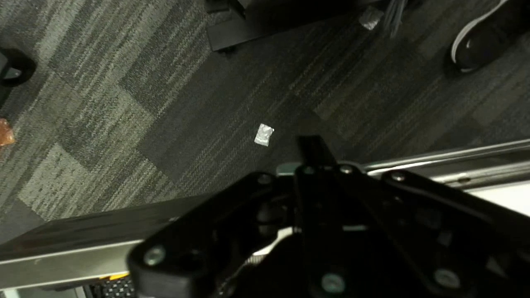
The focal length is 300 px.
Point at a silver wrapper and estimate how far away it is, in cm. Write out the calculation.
Pixel: (263, 135)
Edges: (260, 144), (268, 125)
Size in pixels = sqrt((268 - 260)^2 + (144 - 125)^2) = 21 px
Physical size: about 7.1 cm
Distance from the camera = focal length * physical size / size in pixels = 300 * 7.1 / 21 = 101.4 cm
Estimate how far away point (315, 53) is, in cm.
95.7
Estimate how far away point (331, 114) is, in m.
0.976
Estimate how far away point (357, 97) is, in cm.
95.4
